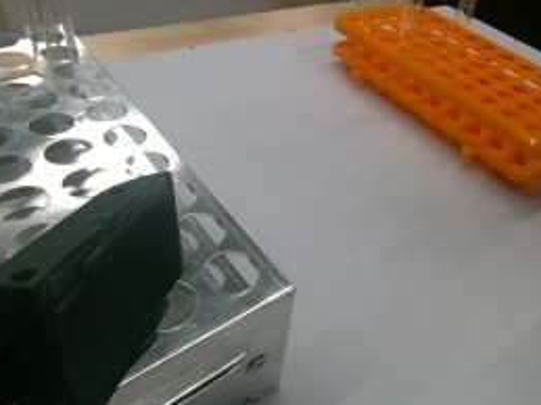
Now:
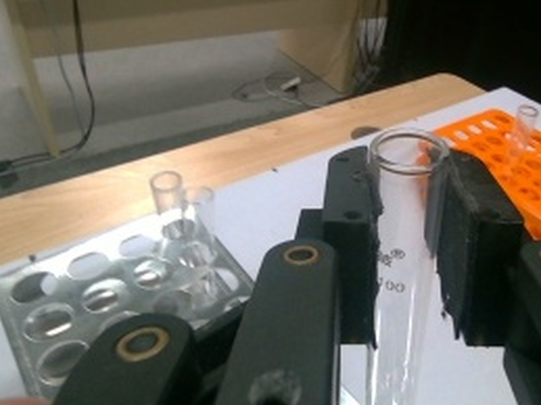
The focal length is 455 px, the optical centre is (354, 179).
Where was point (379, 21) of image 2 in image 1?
out of view
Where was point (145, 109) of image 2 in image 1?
hidden
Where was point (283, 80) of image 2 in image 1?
hidden
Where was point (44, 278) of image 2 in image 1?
out of view
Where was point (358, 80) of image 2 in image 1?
hidden
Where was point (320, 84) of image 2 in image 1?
hidden
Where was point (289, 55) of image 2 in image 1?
hidden
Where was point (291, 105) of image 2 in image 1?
hidden
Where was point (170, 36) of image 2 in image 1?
out of view
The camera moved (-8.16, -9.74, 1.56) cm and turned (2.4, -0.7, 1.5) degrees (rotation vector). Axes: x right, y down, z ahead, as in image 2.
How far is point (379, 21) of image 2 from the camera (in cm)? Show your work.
Match in image 1: out of view, so can't triangulate
Estimated depth: about 190.3 cm
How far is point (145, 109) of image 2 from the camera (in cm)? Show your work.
Match in image 1: hidden, so can't triangulate
Estimated depth: about 176.2 cm
